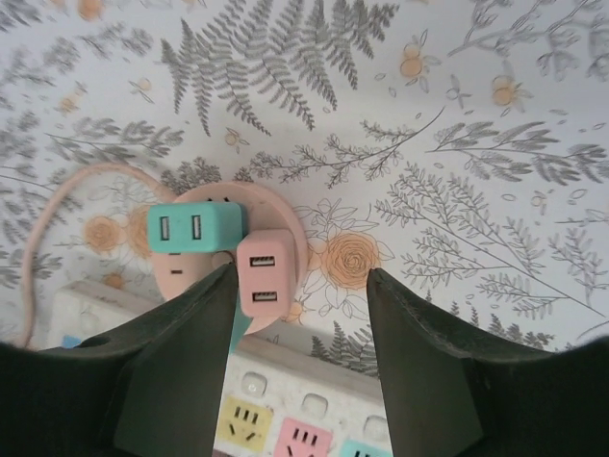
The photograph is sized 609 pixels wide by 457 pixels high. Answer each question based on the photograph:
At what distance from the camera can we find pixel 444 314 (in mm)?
96

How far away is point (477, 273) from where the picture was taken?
245 mm

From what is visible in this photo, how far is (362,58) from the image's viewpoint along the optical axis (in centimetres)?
23.8

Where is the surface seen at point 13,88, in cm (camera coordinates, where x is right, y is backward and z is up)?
(-21.8, -28.2, 10.5)

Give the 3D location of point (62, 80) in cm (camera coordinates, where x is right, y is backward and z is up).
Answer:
(-17.7, -27.4, 10.8)

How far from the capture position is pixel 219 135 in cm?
26.1

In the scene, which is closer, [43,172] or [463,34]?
[463,34]

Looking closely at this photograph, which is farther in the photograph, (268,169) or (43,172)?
(43,172)

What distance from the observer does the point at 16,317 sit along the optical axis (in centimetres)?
31.2

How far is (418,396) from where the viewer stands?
8.1 cm

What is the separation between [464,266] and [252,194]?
0.14m

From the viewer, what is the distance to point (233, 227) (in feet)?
0.69

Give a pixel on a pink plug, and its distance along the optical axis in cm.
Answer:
(264, 276), 18.9 cm

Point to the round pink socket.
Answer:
(273,204)

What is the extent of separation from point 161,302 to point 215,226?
0.418 feet

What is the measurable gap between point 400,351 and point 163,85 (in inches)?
9.64

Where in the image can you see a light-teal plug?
[193, 228]

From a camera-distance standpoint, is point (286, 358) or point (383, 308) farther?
point (286, 358)

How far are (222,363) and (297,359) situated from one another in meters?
0.14

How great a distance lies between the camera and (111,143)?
275mm
